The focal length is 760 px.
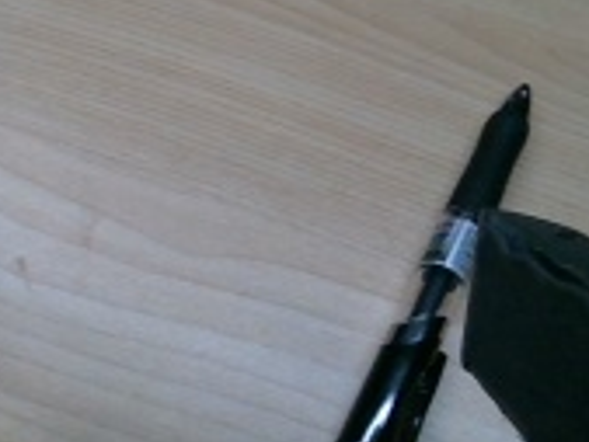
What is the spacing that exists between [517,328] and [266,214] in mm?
110

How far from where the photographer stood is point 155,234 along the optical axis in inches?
7.47

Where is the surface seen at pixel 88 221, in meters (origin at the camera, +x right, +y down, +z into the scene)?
(-0.053, 0.000, 0.189)

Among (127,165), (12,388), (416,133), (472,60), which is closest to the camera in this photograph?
(12,388)

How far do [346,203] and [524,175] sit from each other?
5.0cm

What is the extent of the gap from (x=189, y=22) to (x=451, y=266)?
11.2 cm

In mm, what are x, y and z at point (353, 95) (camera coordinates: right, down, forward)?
(16, -37, 227)

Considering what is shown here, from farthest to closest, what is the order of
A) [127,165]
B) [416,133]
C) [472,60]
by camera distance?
[472,60], [416,133], [127,165]

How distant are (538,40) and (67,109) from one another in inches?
5.77

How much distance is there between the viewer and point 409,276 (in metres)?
0.194

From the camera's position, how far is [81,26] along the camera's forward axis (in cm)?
23.0

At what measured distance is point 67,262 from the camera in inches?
7.15

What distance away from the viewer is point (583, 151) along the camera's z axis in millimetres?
226

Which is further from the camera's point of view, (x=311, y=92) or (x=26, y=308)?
(x=311, y=92)

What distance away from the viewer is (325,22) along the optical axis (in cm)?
24.3

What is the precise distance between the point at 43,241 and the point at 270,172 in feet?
0.207

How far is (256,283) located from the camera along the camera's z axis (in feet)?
0.612

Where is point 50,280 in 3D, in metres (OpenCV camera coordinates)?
(-0.059, 0.015, 0.178)

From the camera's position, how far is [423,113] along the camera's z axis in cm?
22.6

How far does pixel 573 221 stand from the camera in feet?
0.693

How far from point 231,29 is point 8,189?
89 mm

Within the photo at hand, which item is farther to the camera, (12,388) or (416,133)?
(416,133)

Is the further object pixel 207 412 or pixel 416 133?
pixel 416 133
